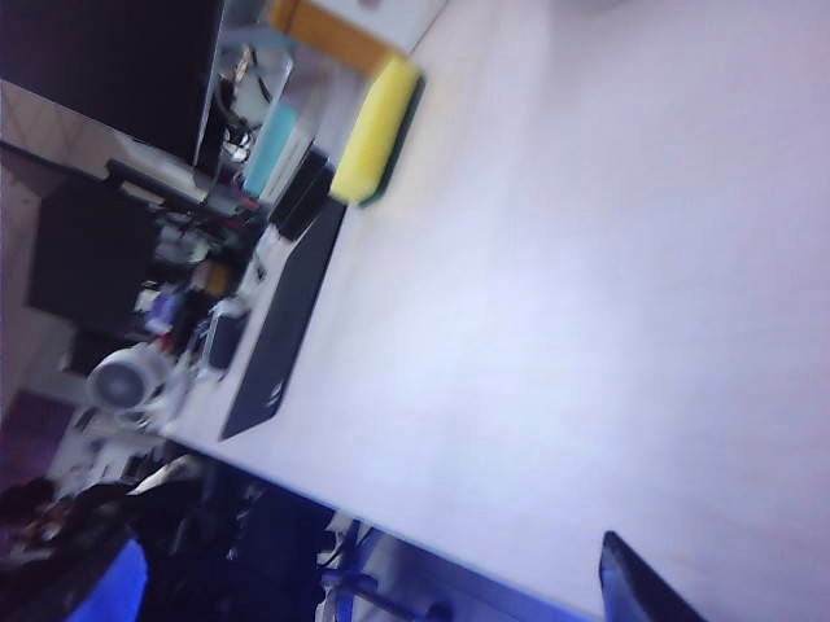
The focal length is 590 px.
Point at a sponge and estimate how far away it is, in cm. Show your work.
Position in the image: (372, 139)
Opposite edges: (348, 202), (403, 60)
Size in pixels = √((403 − 348)² + (202 − 60)²) = 152 px
Real size ≈ 11.9 cm
Depth = focal length × real size / size in pixels = 590 × 11.9 / 152 = 46.2 cm
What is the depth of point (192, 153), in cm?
90.7
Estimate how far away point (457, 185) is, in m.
0.304
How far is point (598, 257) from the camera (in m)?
0.168
